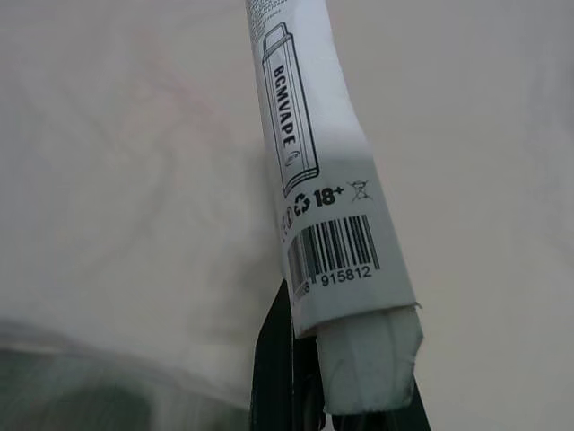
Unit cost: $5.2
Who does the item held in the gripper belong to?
The photo can't tell me who owns it.

Which one is more in the foreground, the point at column 456, row 199 or the point at column 46, row 119?
The point at column 456, row 199.

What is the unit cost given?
$5.2

Of the long white vape box at column 316, row 170 and the point at column 71, row 153, which is a longer way from the camera?
The point at column 71, row 153.

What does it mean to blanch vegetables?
Boil them briefly, then cool them in ice water.

Please determine how far apart the point at column 496, row 252 and the long white vape box at column 316, row 170 are.
About 28.6 cm.

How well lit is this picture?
It is rather dim, with soft, muted lighting.

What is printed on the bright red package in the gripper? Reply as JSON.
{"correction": "The package is white, not red", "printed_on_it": "black text, symbols and a barcode"}

Looking at this photo, is the point at column 236, row 304 or the point at column 499, row 124 farther from where the picture was taken?
The point at column 499, row 124.

